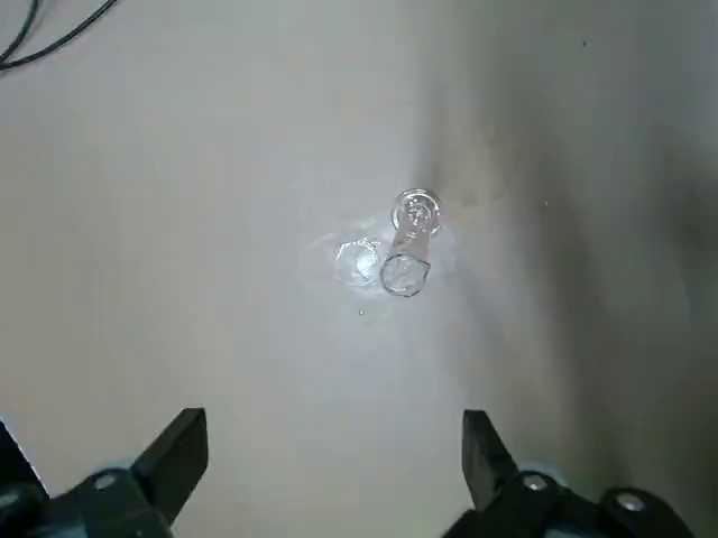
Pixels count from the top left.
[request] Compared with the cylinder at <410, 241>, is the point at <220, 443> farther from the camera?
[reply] Yes.
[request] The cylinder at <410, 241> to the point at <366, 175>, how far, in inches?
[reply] 3.7
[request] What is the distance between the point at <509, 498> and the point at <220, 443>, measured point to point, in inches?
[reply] 25.7
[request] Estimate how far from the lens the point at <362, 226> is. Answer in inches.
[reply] 20.7
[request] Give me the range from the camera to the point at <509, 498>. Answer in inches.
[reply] 3.6
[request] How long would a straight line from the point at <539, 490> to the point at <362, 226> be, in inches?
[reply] 17.6
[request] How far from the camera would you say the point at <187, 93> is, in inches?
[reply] 20.0
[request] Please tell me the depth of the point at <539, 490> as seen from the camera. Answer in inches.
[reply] 3.6
